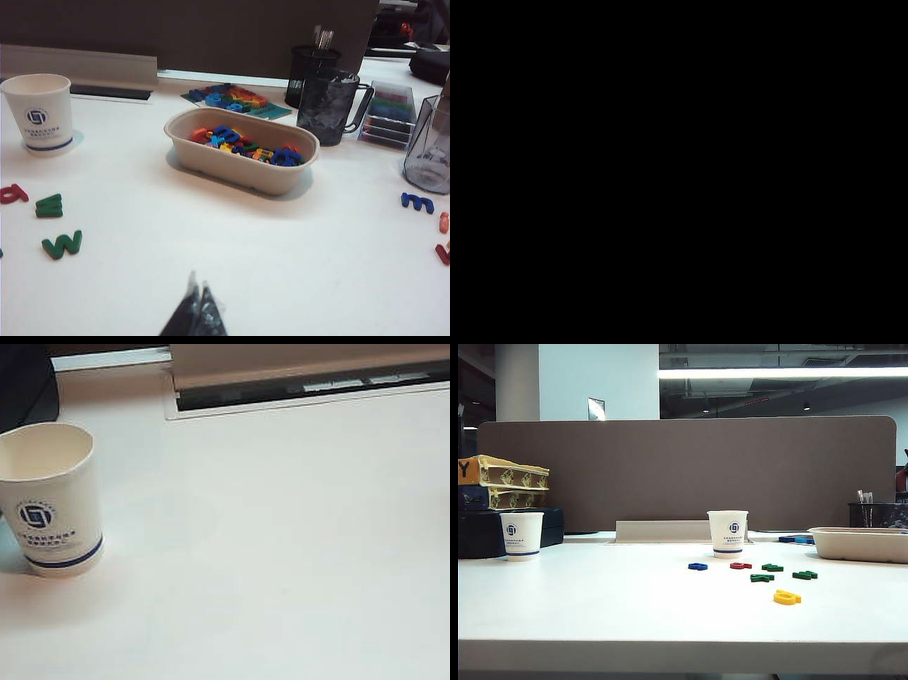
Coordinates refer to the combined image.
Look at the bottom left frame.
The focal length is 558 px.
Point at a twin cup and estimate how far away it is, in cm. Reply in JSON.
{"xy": [43, 499], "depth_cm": 33.4}
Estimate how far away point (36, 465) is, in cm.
38.0
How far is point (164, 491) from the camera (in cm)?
45.7
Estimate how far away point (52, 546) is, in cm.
36.2
